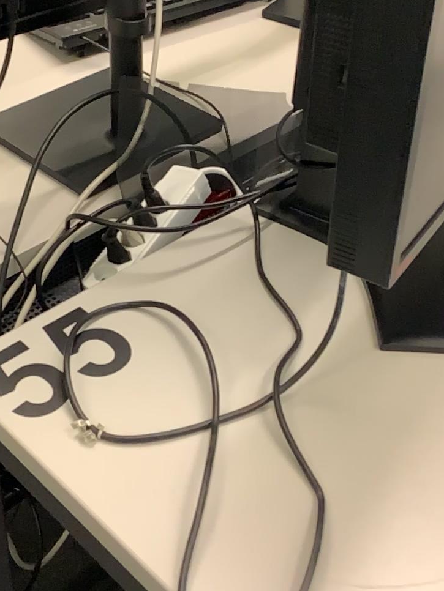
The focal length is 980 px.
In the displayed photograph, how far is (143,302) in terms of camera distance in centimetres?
103

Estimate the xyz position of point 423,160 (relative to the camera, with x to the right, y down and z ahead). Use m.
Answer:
(0.23, -0.15, 1.10)

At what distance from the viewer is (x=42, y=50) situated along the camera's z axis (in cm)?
146

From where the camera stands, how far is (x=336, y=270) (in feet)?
3.35

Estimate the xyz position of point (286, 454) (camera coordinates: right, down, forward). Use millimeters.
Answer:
(57, 140, 894)

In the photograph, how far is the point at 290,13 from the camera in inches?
62.9

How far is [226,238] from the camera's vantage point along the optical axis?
113 centimetres

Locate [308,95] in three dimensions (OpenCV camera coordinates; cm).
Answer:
(7, -16, 79)

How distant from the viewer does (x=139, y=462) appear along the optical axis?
0.87 m

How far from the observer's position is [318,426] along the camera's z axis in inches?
36.3

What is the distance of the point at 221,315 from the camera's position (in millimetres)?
1027

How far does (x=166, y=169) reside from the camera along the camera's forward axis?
1.21 meters
